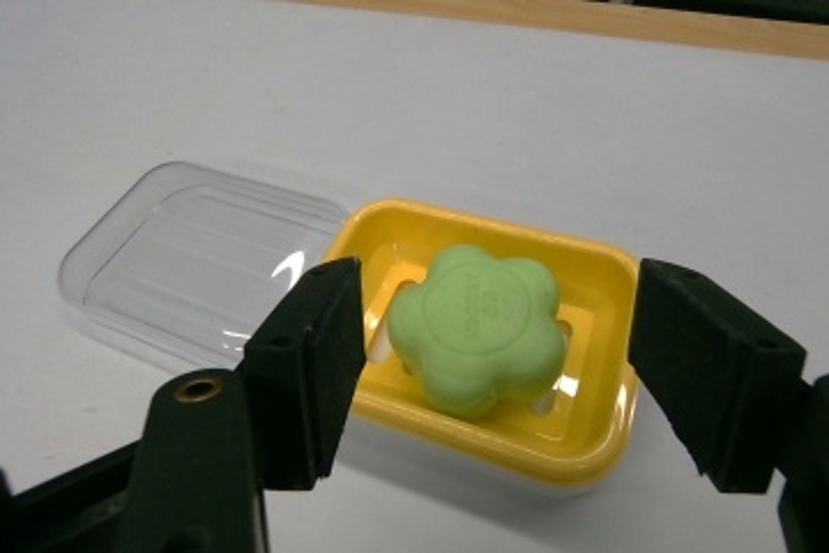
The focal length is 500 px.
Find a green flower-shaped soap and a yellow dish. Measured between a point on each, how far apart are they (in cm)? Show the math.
Green flower-shaped soap: pixel (475, 332), depth ≈ 17.0 cm
Yellow dish: pixel (392, 247), depth ≈ 23.2 cm
Offset in the image plane ≈ 4.8 cm
Depth offset = 23.2 - 17.0 = 6.2 cm
Straight-line distance = sqrt(offset in the image plane^2 + depth offset^2) = sqrt(4.8^2 + 6.2^2) = 7.8 cm
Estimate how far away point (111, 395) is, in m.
0.22
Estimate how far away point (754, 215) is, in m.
0.24
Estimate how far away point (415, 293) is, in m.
0.18
